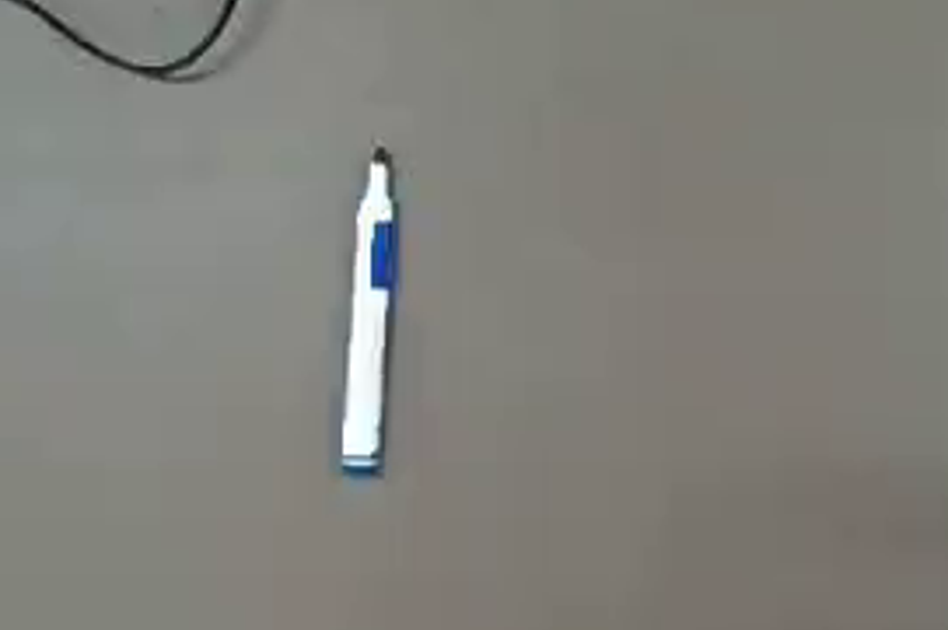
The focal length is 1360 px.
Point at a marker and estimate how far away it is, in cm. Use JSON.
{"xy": [379, 211], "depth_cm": 56.7}
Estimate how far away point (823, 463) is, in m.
0.581
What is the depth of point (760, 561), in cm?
58.6
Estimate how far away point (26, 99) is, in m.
0.568
